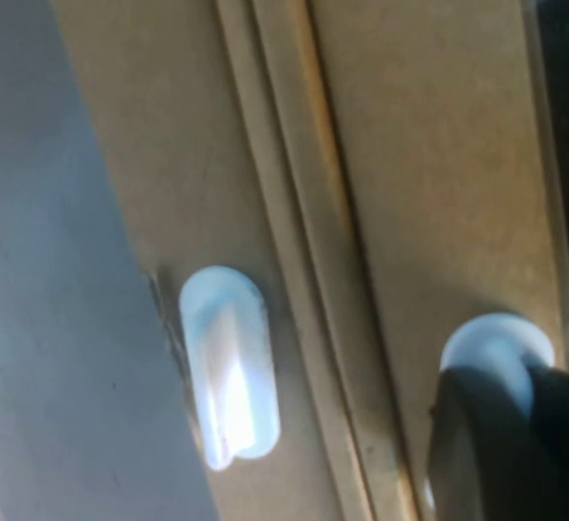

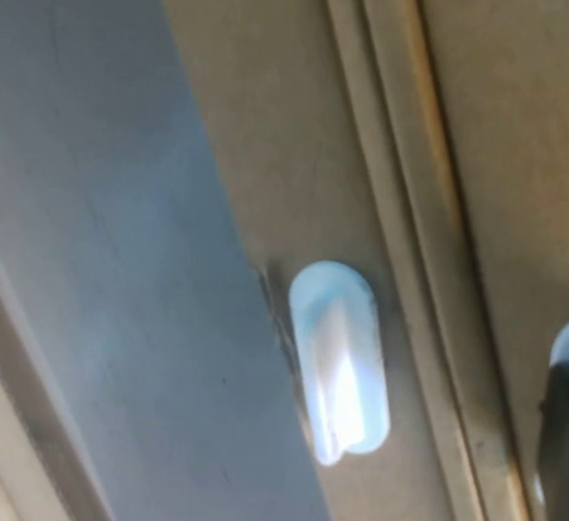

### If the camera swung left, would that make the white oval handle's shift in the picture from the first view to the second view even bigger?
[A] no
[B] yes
[B]

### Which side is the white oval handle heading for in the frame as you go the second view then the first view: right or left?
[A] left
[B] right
[A]

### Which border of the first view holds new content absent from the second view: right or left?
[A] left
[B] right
[B]

